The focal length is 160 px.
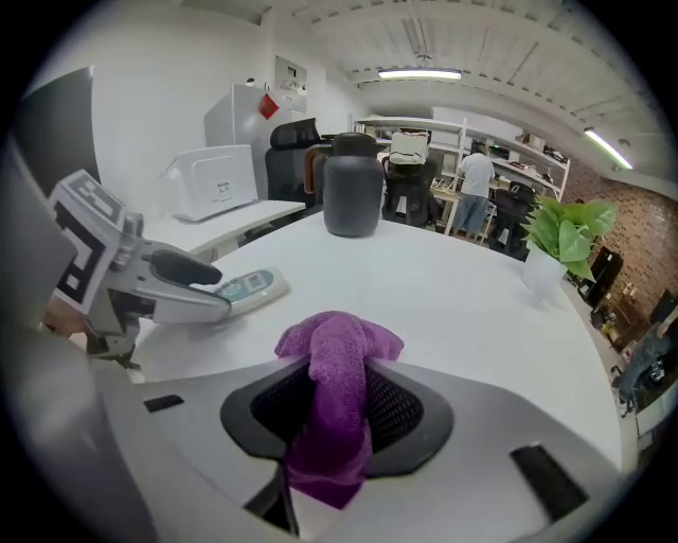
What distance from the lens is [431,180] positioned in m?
1.221

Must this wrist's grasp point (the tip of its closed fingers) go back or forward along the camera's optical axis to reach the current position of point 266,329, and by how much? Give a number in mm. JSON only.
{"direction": "forward", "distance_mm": 56}

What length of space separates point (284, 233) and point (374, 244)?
0.724 ft

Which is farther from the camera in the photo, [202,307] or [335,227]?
[335,227]

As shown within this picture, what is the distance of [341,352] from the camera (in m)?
0.088

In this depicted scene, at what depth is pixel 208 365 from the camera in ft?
0.390

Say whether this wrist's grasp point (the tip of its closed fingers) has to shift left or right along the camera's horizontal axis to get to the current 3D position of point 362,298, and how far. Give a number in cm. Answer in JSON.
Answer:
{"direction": "right", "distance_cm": 3.6}

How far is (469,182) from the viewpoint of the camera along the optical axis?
1.676m

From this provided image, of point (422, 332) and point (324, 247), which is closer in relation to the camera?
point (422, 332)

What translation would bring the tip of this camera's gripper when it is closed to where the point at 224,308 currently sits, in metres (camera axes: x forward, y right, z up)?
(0.041, -0.118, 0.016)

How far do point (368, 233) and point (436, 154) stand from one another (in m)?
2.569

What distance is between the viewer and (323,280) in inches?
9.25

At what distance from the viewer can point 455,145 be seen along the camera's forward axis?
228.5 cm

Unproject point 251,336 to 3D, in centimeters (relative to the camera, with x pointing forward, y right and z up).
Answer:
(15.3, -9.6, -6.7)

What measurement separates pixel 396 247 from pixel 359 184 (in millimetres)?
150

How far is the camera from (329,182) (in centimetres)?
29.7

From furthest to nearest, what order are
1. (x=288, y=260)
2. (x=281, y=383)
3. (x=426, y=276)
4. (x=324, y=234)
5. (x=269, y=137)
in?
1. (x=269, y=137)
2. (x=324, y=234)
3. (x=288, y=260)
4. (x=426, y=276)
5. (x=281, y=383)

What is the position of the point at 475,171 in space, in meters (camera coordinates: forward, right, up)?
(1.548, 1.806, 1.380)

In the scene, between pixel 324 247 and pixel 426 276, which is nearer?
pixel 426 276

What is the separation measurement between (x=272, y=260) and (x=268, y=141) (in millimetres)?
1157

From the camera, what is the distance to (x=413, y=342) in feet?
0.501

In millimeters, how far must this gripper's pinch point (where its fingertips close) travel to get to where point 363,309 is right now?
92

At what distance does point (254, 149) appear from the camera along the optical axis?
2.734ft

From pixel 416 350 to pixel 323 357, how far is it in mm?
110

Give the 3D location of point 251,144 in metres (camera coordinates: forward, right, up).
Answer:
(0.801, -0.585, 0.849)

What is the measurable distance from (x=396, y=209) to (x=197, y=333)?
1.679 meters

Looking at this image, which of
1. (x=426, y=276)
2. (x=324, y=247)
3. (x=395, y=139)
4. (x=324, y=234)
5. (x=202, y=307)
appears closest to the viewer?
(x=202, y=307)
